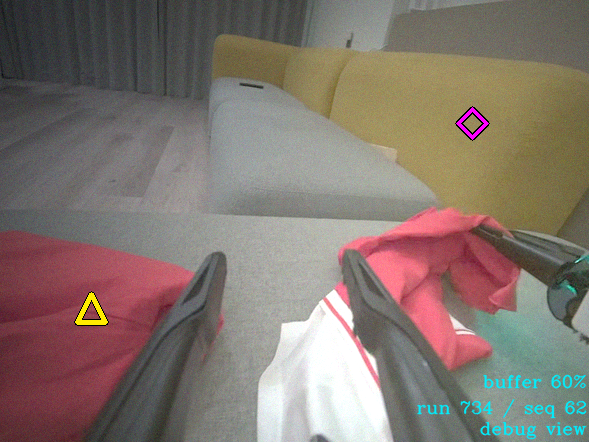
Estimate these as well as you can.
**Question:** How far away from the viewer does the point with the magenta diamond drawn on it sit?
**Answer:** It's 76.4 centimeters away.

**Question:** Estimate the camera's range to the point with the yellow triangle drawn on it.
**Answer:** 14.6 centimeters.

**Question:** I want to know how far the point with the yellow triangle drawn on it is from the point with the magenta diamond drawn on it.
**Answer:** Close to 87.4 centimeters.

